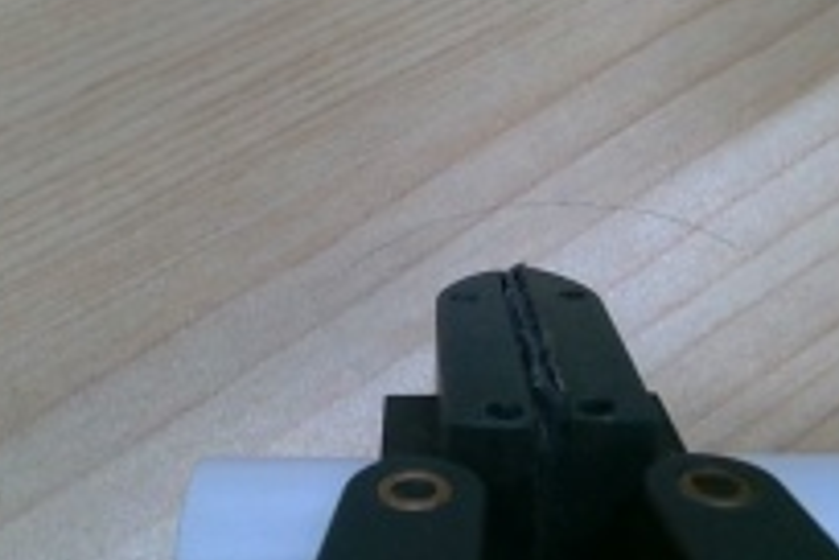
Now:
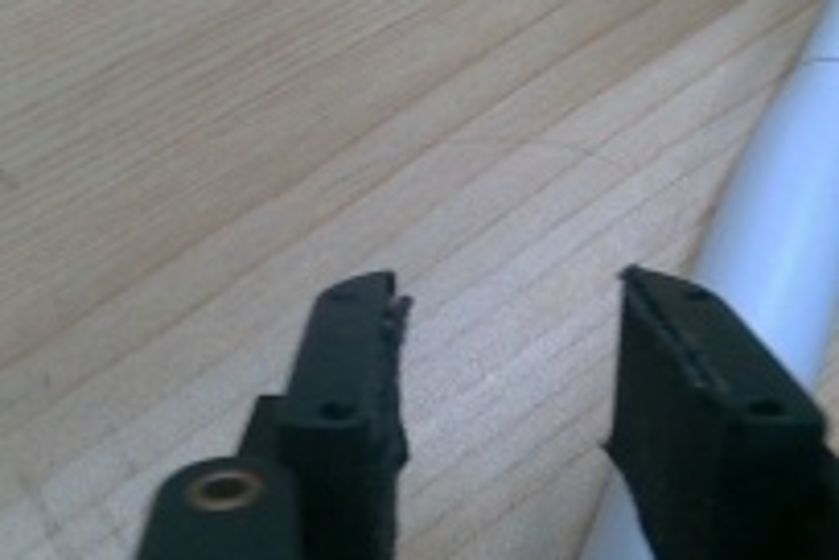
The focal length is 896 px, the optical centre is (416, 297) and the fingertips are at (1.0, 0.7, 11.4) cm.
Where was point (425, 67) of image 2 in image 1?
[493, 105]
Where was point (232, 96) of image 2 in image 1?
[248, 130]
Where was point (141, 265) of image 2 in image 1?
[123, 347]
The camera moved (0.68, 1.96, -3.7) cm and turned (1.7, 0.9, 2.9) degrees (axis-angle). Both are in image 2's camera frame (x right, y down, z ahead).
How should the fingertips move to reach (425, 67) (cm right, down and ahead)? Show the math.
Match in image 1: (493, 105)
Lens distortion: small
Corrected for the turn = (493, 105) rotated by (-1.7, -0.9, -2.9) degrees = (469, 130)
Shift in y = 130 - 67 = 63 px
Pixels from centre = 130 - 297 = -167 px
Depth = (focal length * move down - pixels from centre * move ahead) / shift = (896 * 1.96 - (-167) * (-3.7)) / 63 = (1756.16 - 617.9) / 63 = 1138.26 / 63 = 18.1 cm
Right of the camera = (x - centre x) * depth / focal length = (425 - 416) * 18.1 / 896 = 0.2 cm
Down from the camera = (y - centre y) * depth / focal length = (67 - 297) * 18.1 / 896 = -4.6 cm
Offset = (right, down, depth) - fingertips = (0.2, -4.6, 18.1) - (1.0, 0.7, 11.4) = (-0.8, -5.3, 6.7) cm
Would closing now pinch that exact spot? no
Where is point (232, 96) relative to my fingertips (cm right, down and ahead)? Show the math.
Match in image 1: (248, 130)
Lens distortion: small
Corrected for the turn = (248, 130) rotated by (-1.7, -0.9, -2.9) degrees = (227, 166)
Shift in y = 166 - 96 = 70 px
Pixels from centre = 166 - 297 = -131 px
Depth = (focal length * move down - pixels from centre * move ahead) / shift = (896 * 1.96 - (-131) * (-3.7)) / 70 = (1756.16 - 484.7) / 70 = 1271.46 / 70 = 18.2 cm
Right of the camera = (x - centre x) * depth / focal length = (232 - 416) * 18.2 / 896 = -3.7 cm
Down from the camera = (y - centre y) * depth / focal length = (96 - 297) * 18.2 / 896 = -4.1 cm
Offset = (right, down, depth) - fingertips = (-3.7, -4.1, 18.2) - (1.0, 0.7, 11.4) = (-4.7, -4.8, 6.8) cm
Would closing now pinch that exact spot? no
